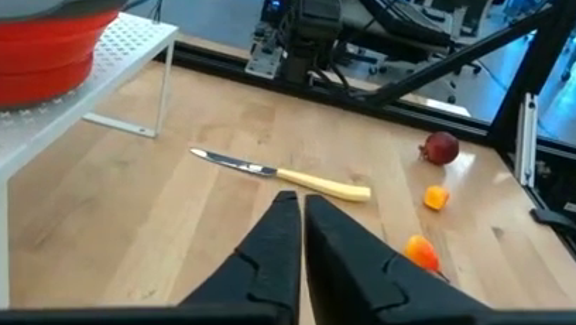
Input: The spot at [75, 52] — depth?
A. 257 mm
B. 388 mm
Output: A. 257 mm
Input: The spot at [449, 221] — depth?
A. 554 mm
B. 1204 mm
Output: A. 554 mm
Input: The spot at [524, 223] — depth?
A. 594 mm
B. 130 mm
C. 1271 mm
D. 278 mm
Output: A. 594 mm
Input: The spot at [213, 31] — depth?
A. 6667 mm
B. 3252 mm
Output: B. 3252 mm
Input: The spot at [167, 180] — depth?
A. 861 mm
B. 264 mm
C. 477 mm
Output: C. 477 mm
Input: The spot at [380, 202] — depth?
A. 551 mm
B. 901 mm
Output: A. 551 mm
